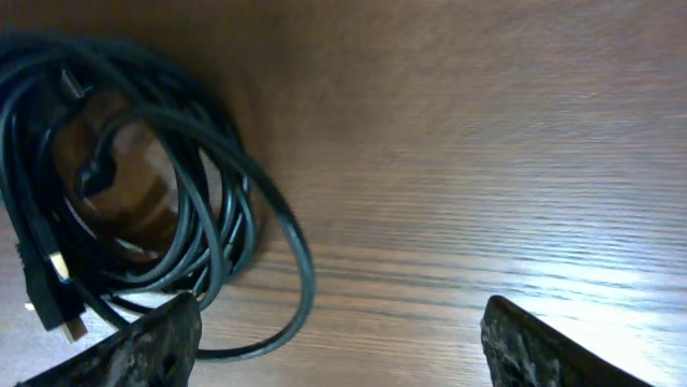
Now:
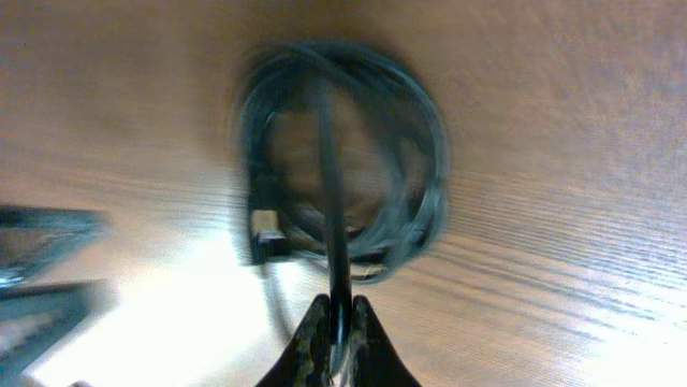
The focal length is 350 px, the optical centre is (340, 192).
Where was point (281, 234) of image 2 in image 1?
[75, 275]
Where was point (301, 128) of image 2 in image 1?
[71, 140]
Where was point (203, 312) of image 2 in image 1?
out of view
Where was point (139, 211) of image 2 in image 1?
out of view
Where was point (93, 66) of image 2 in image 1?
out of view
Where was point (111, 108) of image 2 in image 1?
out of view
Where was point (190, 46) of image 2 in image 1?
out of view
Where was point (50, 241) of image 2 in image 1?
out of view
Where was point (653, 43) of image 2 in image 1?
[408, 17]
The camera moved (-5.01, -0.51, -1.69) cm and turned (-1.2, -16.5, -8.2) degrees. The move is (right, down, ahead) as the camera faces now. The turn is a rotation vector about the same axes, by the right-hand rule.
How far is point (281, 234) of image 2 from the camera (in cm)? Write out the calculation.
Same point in image 1: (75, 275)
Lens distortion: small
Corrected for the turn = (75, 275) rotated by (1.2, 16.5, 8.2) degrees = (202, 229)
Shift in x = 202 - 281 = -79 px
Pixels from centre = 202 - 340 = -138 px
Depth = (focal length · move right - pixels from centre · move ahead) / shift = (350 · (-5.01) - (-138) · (-1.69)) / (-79) = (-1753.5 - 233.22) / (-79) = -1986.72 / (-79) = 25.1 cm
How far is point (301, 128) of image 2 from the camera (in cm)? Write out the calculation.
Same point in image 1: (71, 140)
Lens distortion: small
Corrected for the turn = (71, 140) rotated by (1.2, 16.5, 8.2) degrees = (213, 115)
Shift in x = 213 - 301 = -88 px
Pixels from centre = 213 - 340 = -127 px
Depth = (focal length · move right - pixels from centre · move ahead) / shift = (350 · (-5.01) - (-127) · (-1.69)) / (-88) = (-1753.5 - 214.63) / (-88) = -1968.13 / (-88) = 22.4 cm
